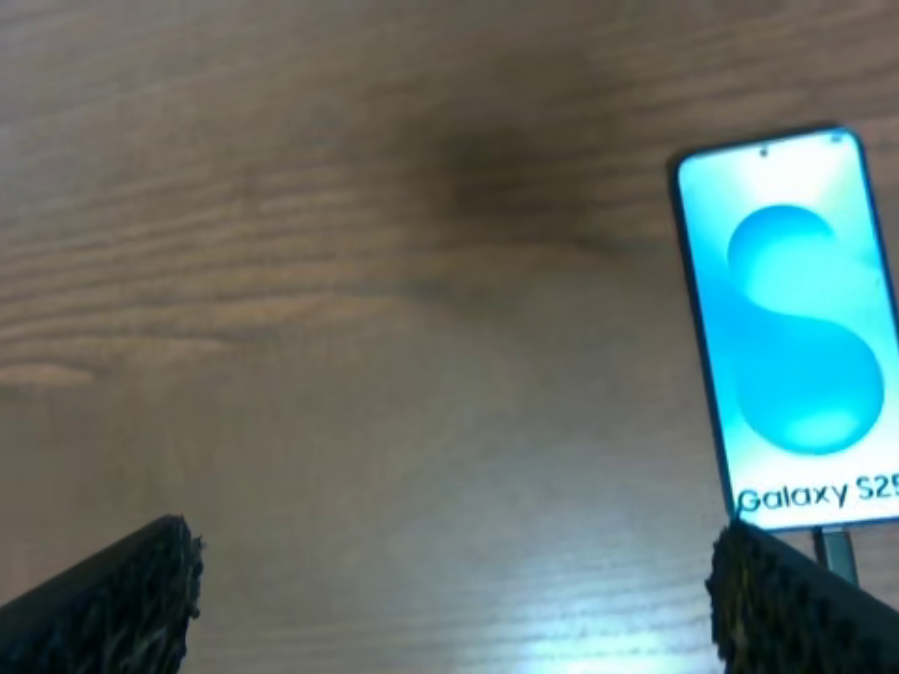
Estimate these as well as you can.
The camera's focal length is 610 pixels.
Q1. Determine whether the phone is narrower than 6 in. Answer yes or no.
A1. yes

Q2. how long the phone is in inches? A rough figure will do.
A2. 6 in

